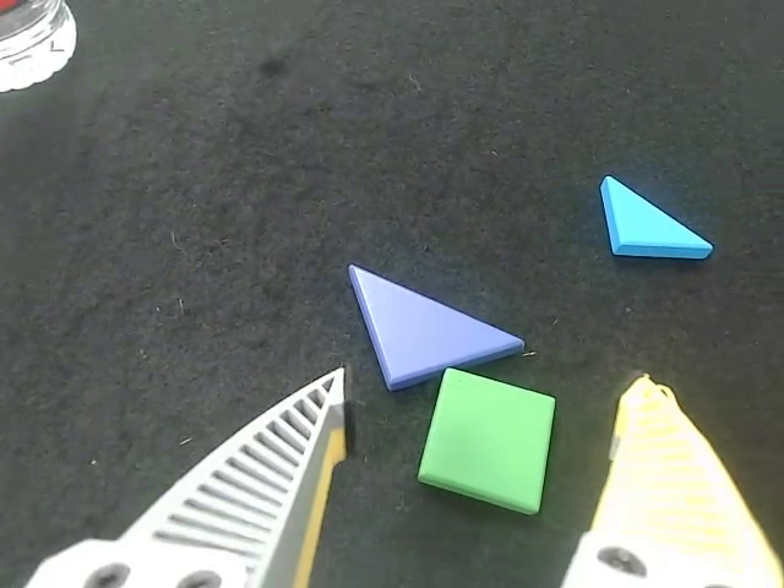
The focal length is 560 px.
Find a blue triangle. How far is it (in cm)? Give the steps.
Location: (642, 223)
Endpoints: (629, 256), (661, 210)
Size in pixels = √((661 - 629)² + (256 - 210)²) = 56 px
Physical size ≈ 2.2 cm
Depth = focal length × physical size / size in pixels = 560 × 2.2 / 56 = 22.0 cm
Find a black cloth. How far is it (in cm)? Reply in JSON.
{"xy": [185, 146], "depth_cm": 23.4}
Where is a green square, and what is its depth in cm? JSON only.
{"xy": [488, 441], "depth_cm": 16.3}
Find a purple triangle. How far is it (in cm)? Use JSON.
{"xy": [423, 330], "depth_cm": 18.3}
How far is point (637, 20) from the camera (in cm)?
28.2
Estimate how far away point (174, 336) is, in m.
0.189
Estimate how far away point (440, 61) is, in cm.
26.3
